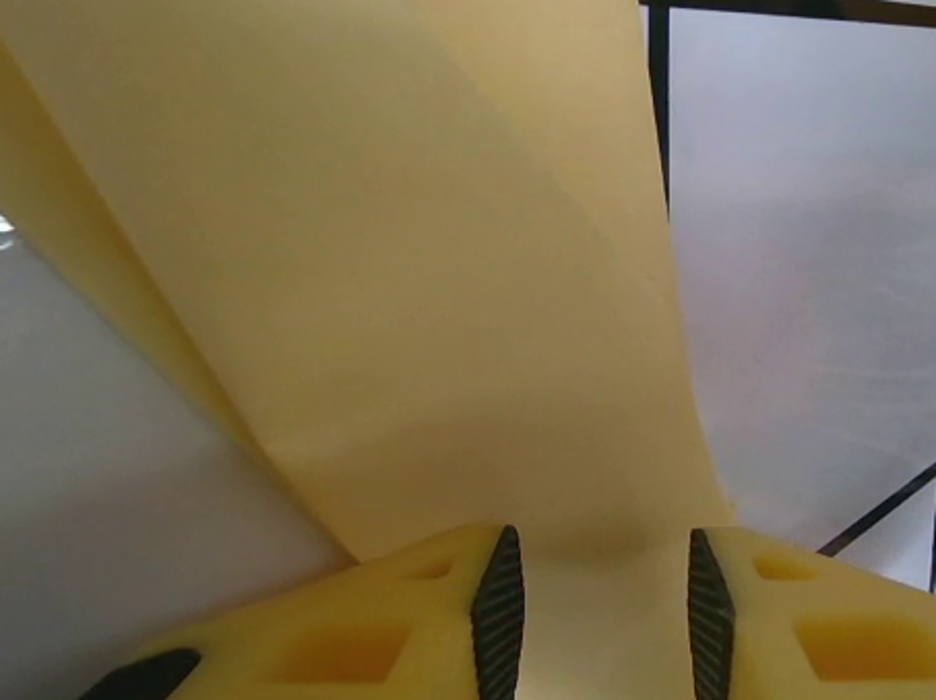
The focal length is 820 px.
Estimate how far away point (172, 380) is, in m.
0.07
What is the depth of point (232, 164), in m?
0.07
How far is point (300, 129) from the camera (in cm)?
7.3
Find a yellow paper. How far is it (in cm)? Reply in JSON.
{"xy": [437, 331], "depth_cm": 8.5}
